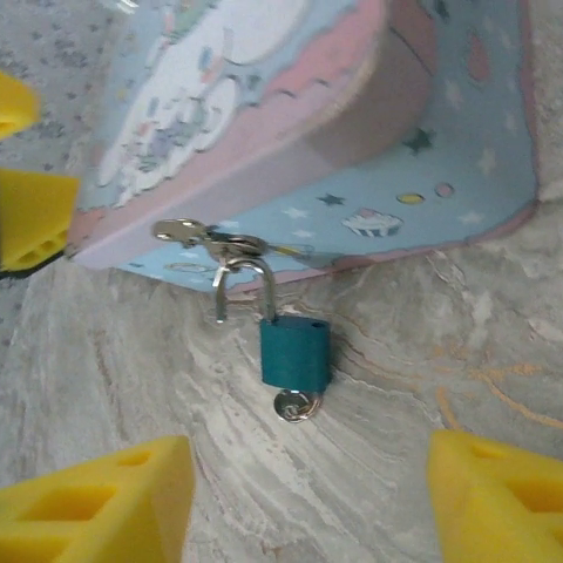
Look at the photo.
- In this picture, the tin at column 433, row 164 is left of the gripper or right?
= right
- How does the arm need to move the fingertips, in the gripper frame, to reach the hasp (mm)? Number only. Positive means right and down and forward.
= [-36, -25, +66]
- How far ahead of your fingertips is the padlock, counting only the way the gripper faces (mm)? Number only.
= 60
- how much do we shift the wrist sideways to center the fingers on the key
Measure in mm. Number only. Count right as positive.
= -4
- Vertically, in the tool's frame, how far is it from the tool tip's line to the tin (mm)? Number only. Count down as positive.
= -52
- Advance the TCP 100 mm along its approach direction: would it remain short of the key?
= no
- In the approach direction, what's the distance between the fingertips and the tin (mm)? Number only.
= 35
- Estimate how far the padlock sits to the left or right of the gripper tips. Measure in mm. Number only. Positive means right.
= -4
